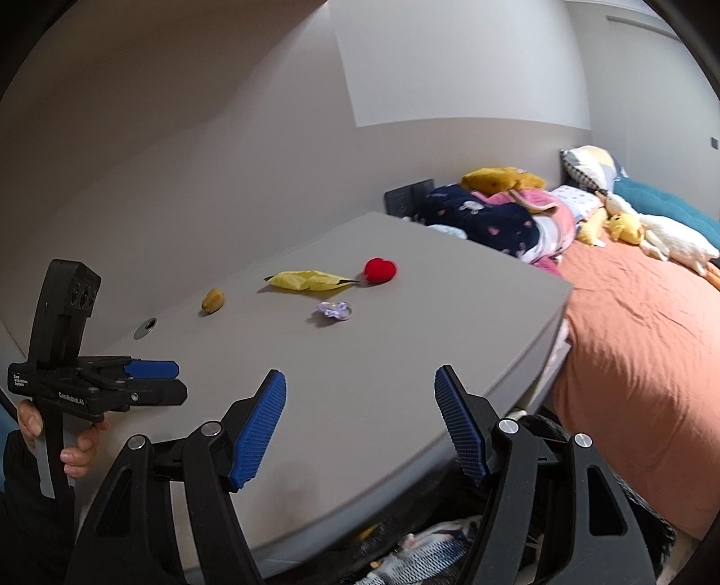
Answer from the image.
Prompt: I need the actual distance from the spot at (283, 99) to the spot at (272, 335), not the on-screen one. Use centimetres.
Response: 46.0cm

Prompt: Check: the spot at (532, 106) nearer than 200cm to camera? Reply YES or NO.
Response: YES

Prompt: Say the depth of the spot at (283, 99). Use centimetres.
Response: 42.9cm

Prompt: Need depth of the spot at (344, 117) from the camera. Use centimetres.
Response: 51.4cm

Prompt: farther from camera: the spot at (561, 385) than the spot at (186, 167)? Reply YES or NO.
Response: YES

